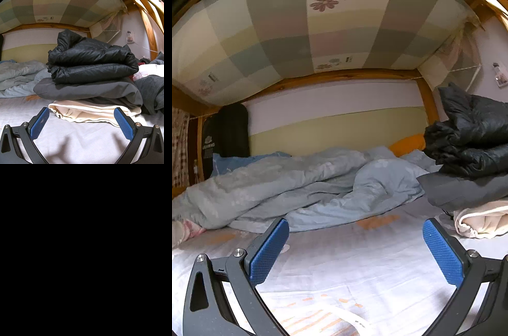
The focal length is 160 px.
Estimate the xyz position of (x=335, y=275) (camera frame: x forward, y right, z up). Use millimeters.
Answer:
(228, -11, -185)

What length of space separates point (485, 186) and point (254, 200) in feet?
2.41

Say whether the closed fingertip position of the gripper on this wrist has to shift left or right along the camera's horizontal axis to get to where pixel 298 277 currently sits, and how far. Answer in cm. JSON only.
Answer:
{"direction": "left", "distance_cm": 9.2}

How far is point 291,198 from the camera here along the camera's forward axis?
2.031ft

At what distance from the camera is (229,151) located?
3.255ft

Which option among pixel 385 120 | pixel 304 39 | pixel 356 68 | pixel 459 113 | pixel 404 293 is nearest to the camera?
pixel 404 293

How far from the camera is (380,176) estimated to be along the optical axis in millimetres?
619

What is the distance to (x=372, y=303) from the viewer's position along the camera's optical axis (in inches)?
5.79

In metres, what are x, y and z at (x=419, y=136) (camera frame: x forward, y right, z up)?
(0.978, 0.536, 0.221)

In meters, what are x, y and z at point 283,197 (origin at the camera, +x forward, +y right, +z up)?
(0.622, -0.234, -0.121)

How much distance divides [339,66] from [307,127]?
0.49 meters

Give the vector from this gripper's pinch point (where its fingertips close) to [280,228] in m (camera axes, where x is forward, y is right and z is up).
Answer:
(-0.031, -0.053, -0.003)

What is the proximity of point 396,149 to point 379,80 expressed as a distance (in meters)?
0.61

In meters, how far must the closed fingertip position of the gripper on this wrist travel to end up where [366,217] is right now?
0.38

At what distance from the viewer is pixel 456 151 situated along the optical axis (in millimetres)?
215

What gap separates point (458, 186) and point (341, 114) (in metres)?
1.02

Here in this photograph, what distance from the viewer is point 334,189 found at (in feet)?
2.32

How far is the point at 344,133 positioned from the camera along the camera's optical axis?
1.11 metres

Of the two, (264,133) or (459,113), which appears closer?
(459,113)

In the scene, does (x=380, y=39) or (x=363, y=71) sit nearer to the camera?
(x=380, y=39)

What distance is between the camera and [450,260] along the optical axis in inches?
2.29

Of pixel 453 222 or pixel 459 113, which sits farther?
pixel 453 222

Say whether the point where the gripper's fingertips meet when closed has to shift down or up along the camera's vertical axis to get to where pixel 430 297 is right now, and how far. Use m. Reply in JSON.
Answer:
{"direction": "down", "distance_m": 0.123}

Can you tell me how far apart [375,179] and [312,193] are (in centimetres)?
26.6

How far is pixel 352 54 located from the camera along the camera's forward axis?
78.6 centimetres

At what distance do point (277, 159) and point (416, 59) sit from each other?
1.17 meters

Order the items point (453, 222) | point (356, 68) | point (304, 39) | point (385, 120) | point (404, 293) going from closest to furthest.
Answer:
point (404, 293), point (453, 222), point (304, 39), point (356, 68), point (385, 120)
